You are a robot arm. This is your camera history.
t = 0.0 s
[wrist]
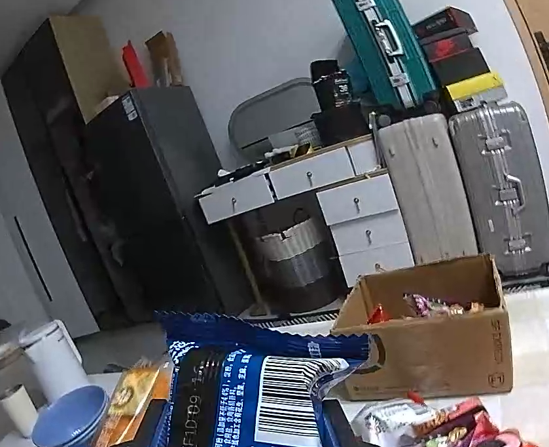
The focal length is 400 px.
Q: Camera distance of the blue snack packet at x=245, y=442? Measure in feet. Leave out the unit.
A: 0.3
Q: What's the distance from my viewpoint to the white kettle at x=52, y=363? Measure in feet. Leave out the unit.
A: 3.3
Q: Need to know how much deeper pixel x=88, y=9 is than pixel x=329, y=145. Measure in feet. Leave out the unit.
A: 2.7
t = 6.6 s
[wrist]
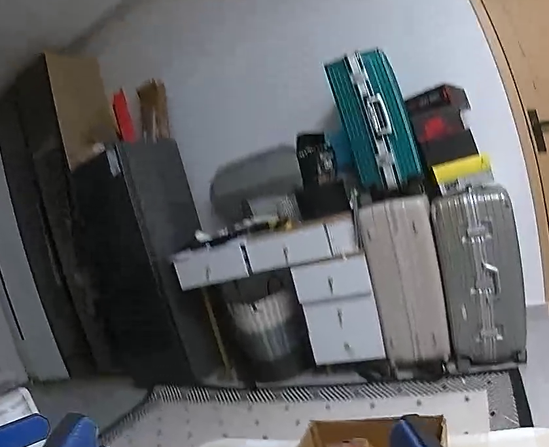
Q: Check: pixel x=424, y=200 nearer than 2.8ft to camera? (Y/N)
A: N
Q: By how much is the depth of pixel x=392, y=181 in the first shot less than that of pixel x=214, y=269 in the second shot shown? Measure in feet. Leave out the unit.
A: 1.1
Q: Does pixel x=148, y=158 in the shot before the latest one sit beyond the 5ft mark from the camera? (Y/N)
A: Y
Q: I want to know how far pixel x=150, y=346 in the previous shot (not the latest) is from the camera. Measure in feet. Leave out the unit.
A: 8.1
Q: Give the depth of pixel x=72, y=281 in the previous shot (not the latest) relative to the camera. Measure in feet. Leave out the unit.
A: 10.3
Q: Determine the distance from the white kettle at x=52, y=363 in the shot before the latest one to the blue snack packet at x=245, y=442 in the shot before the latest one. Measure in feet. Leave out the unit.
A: 3.8
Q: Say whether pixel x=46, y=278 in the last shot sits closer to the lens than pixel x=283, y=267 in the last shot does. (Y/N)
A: N
